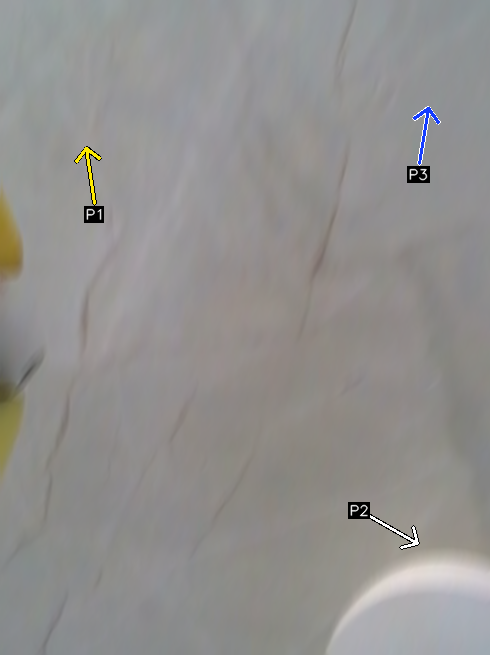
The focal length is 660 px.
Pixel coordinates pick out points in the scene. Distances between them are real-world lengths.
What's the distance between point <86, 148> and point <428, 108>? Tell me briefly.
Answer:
Somewhere around 0.076 m.
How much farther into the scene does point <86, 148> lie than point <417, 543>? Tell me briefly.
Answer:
Close to 0.032 m.
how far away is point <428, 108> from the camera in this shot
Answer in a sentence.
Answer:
I'd say 0.124 m.
